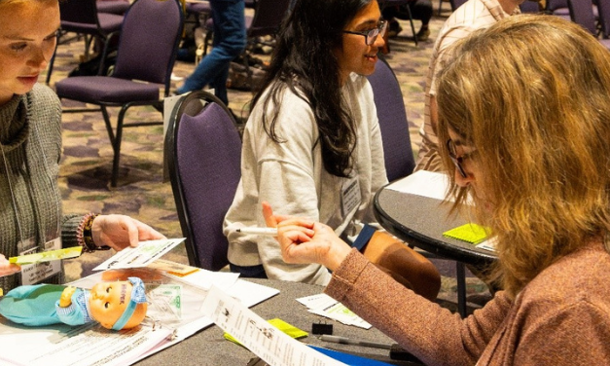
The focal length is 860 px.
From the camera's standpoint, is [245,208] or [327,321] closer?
[327,321]

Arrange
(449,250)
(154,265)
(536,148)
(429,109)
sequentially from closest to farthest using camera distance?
(536,148), (154,265), (449,250), (429,109)

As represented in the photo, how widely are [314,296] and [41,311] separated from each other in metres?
0.56

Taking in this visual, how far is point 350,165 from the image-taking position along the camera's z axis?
2.45 meters

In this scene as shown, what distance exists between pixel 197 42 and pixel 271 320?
6354 millimetres

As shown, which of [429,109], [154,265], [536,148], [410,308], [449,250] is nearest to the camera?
[536,148]

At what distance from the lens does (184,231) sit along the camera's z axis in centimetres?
234

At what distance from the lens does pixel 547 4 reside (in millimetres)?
8802

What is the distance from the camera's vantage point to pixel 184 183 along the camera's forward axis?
233 cm

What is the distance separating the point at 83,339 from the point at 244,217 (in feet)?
3.06

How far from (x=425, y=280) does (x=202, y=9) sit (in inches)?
178

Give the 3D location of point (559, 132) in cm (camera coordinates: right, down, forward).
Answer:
(31, -6, 108)

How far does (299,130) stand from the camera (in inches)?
89.9

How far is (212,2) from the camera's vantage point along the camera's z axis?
571cm

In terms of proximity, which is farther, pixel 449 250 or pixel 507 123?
pixel 449 250

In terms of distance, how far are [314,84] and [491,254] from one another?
67 cm

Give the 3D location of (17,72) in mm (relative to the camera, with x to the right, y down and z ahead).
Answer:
(-552, -212, 1622)

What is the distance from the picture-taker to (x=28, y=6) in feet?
5.26

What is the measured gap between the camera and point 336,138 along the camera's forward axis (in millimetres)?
2355

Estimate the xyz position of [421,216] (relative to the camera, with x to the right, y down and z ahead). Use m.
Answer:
(0.32, 0.09, 2.39)

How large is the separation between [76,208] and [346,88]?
2.27 m

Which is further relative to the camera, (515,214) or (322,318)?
(322,318)

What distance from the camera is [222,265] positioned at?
97.1 inches
